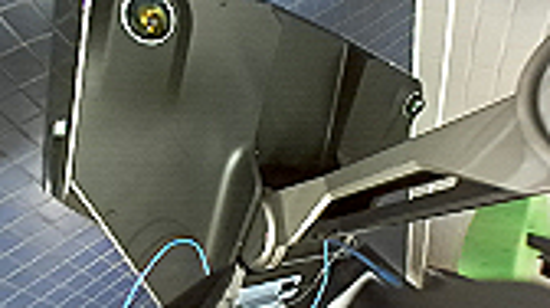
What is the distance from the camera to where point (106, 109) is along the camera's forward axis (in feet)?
1.021

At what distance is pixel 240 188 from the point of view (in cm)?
41.9

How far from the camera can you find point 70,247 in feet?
2.219

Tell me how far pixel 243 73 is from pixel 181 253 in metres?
0.269

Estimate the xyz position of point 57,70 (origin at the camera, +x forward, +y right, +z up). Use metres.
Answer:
(0.349, -0.256, 0.110)

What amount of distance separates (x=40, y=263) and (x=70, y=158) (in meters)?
0.523

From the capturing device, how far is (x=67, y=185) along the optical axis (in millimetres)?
317

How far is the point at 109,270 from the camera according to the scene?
764mm

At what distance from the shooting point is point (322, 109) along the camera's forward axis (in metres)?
0.531

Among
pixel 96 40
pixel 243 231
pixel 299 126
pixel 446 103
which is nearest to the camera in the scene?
pixel 96 40

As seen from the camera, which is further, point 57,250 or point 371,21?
point 371,21

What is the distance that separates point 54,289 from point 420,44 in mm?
1265

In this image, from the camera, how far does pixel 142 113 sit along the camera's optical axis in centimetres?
33.3

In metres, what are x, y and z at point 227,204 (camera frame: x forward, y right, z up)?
(0.429, -0.063, -0.062)

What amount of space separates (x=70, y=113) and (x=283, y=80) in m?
0.293

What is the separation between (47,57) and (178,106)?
0.314 m

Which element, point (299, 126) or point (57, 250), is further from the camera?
point (57, 250)

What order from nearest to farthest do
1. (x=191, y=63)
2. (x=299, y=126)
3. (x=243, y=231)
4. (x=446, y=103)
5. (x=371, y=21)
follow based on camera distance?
(x=191, y=63), (x=243, y=231), (x=299, y=126), (x=371, y=21), (x=446, y=103)

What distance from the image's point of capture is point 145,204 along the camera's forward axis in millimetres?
370

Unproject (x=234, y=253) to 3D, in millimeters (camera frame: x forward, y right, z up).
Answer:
(445, -56, -139)

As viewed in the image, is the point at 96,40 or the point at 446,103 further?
the point at 446,103

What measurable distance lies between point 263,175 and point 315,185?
14.7 centimetres

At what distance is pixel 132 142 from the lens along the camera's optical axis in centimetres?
33.7
